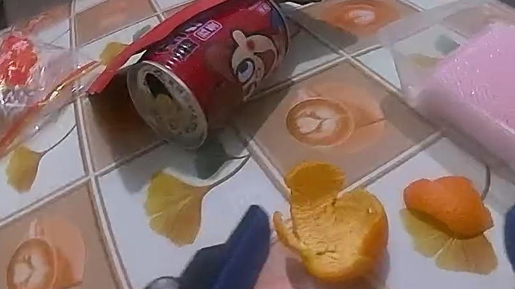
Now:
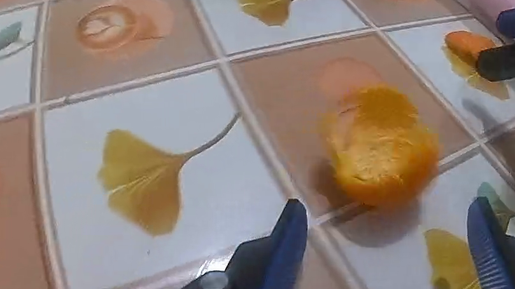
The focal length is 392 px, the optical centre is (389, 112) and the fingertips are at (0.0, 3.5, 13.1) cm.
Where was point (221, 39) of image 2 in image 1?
[131, 278]
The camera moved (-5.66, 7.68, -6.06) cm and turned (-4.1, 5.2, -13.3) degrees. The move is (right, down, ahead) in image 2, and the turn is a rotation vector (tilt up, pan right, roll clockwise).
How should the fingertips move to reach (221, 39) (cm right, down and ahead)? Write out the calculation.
Match in image 1: (131, 278)
Lens distortion: too large to triangulate
Depth: about 19.5 cm
Right of the camera: about -9.0 cm
Down from the camera: about -4.0 cm
Offset = (right, down, depth) - fingertips = (-9.0, -4.0, 19.5) - (0.0, 3.5, 13.1) = (-9.0, -7.5, 6.4) cm
Between the fingers? no
